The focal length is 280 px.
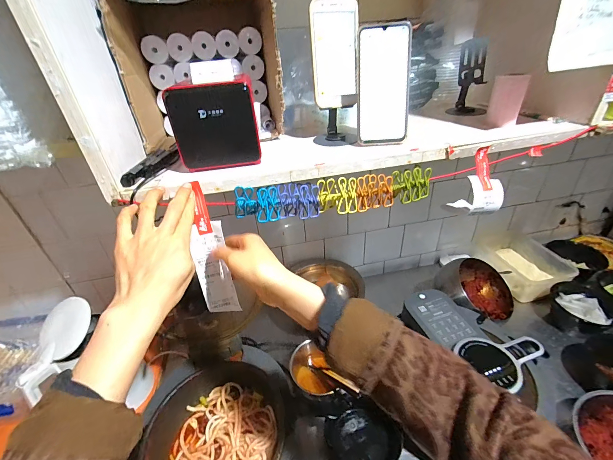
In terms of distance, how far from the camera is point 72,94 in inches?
12.38

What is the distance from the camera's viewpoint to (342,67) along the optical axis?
1.514 ft

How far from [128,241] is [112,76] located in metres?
0.280

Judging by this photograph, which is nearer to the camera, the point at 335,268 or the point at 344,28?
the point at 344,28

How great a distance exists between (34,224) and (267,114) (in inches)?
28.78

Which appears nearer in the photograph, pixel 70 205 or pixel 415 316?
pixel 415 316

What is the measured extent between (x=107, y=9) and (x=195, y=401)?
0.764 metres

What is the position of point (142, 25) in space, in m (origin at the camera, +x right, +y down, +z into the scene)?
(-0.292, -0.364, 0.502)

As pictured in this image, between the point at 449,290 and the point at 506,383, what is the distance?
345 millimetres

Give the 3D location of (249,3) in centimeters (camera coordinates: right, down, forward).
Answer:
(-10.7, -42.0, 52.3)

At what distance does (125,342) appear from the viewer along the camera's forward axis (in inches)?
10.91

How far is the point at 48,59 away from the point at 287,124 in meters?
0.398

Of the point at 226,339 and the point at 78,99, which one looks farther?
the point at 226,339

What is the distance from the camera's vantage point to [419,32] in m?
0.584

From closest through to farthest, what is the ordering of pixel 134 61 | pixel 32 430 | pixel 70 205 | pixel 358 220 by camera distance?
pixel 32 430
pixel 134 61
pixel 70 205
pixel 358 220

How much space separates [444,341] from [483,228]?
0.822 metres

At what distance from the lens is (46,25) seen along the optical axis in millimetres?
290

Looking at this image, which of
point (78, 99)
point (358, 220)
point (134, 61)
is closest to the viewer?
point (78, 99)

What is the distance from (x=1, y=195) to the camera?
72.8 centimetres

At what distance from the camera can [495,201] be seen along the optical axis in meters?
0.460

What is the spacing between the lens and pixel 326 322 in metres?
0.312

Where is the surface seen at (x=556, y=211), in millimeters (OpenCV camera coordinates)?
(1073, -78, 1211)

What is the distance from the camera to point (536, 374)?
59.6 cm
